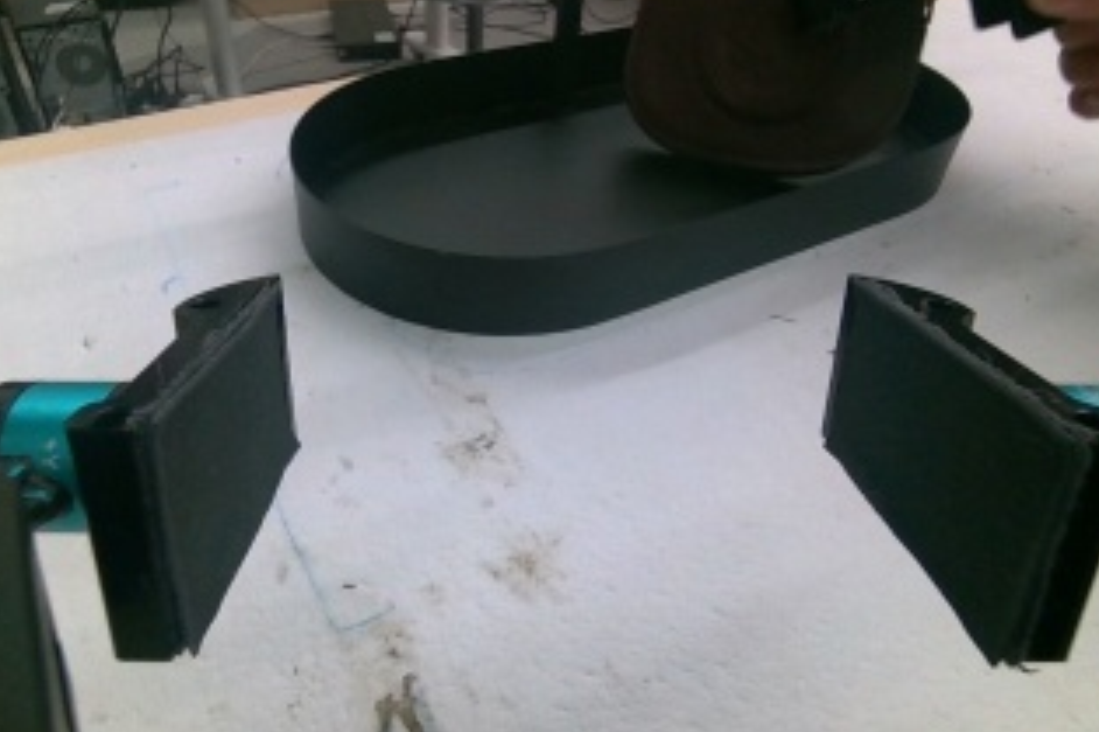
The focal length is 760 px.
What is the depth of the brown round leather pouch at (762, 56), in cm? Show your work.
Physical size ≈ 10.8 cm
Opposite edges: (635, 30), (913, 89)
Size in the image = √((913 - 635)² + (89 - 30)²) = 284 px
Depth = focal length · physical size / size in the image = 760 · 10.8 / 284 = 28.9 cm
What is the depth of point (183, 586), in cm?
7.0
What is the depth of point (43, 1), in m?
1.39
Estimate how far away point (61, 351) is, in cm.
22.8
